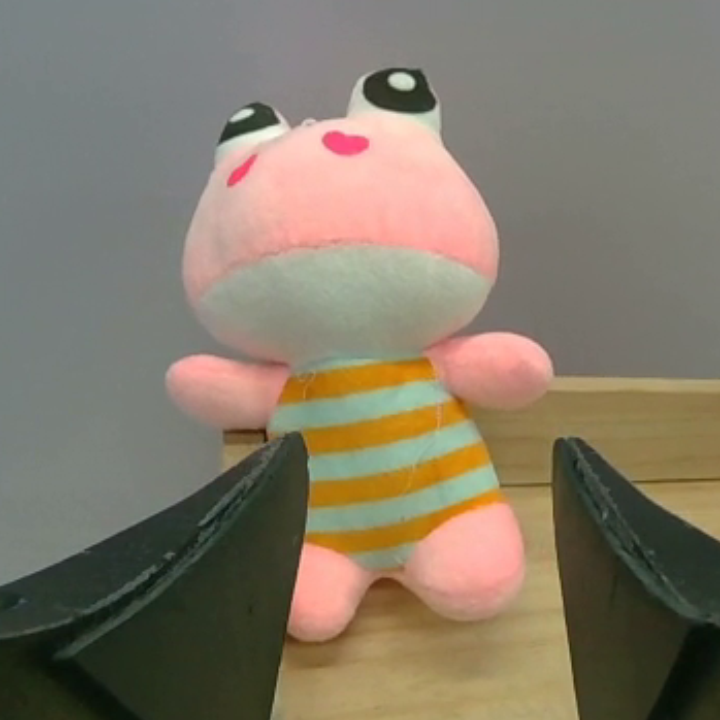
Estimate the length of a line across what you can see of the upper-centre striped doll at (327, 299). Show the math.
True span ~ 21.0 cm
Endpoints: (248, 105), (459, 620)
Apparent span = sqrt((459 - 248)**2 + (620 - 105)**2) = 557 px
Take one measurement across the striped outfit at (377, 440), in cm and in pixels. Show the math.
True span ~ 6.8 cm
Endpoints: (347, 360), (416, 544)
Apparent span = sqrt((416 - 347)**2 + (544 - 360)**2) = 197 px
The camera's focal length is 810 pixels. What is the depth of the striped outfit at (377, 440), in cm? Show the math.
Depth = focal length * true span / apparent span = 810 * 6.8 / 197 = 28.0 cm
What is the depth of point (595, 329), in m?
0.48
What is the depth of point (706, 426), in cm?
39.6
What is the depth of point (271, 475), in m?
0.12
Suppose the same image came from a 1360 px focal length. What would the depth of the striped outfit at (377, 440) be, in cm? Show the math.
Depth = focal length * true span / apparent span = 1360 * 6.8 / 197 = 46.9 cm
